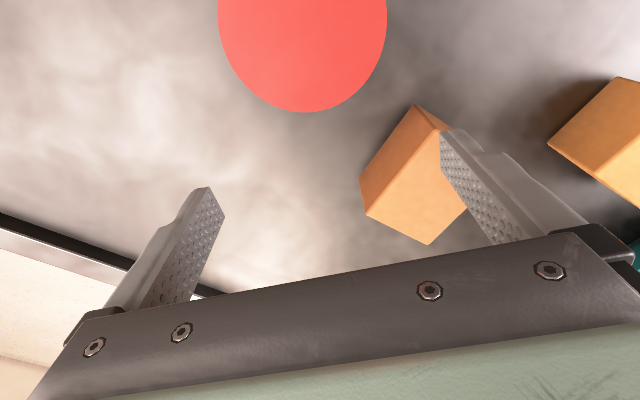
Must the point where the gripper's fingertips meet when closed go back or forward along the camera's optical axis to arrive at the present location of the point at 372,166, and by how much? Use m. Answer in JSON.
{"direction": "forward", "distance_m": 0.055}

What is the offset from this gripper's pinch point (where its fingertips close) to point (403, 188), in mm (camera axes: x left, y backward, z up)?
(-46, -24, -4)

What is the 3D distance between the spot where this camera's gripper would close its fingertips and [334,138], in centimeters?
6.3

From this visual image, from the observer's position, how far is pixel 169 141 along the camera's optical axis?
0.682ft

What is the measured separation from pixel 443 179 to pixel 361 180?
2.27 inches

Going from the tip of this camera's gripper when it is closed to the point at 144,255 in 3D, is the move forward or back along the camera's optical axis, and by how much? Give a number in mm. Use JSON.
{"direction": "back", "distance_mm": 36}

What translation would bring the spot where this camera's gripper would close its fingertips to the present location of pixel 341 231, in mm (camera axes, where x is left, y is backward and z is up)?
(-16, -98, -36)

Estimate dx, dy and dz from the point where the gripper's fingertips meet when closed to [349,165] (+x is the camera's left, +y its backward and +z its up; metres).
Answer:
(-0.019, -0.066, 0.013)

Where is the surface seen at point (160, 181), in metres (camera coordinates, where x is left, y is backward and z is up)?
(0.115, -0.225, 0.013)

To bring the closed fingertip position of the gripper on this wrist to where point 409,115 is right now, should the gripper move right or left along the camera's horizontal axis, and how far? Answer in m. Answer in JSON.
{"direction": "right", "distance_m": 0.053}

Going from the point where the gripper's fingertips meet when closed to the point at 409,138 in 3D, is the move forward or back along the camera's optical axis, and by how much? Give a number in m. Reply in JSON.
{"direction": "forward", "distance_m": 0.025}

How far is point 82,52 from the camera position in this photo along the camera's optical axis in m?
0.178

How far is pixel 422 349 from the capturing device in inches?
1.95

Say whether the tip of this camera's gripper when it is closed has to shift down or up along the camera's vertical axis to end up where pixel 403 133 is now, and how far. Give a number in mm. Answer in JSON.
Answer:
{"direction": "up", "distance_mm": 29}

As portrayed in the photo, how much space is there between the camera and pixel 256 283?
0.284 meters

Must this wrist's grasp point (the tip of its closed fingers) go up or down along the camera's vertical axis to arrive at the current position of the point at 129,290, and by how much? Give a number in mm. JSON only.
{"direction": "down", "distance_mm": 40}

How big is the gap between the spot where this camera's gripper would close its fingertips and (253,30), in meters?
0.069

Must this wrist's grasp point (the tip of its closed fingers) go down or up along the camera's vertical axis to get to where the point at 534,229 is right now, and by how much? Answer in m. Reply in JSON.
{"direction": "down", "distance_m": 0.018}

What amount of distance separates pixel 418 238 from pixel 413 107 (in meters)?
0.081

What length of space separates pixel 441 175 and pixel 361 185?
0.181 feet
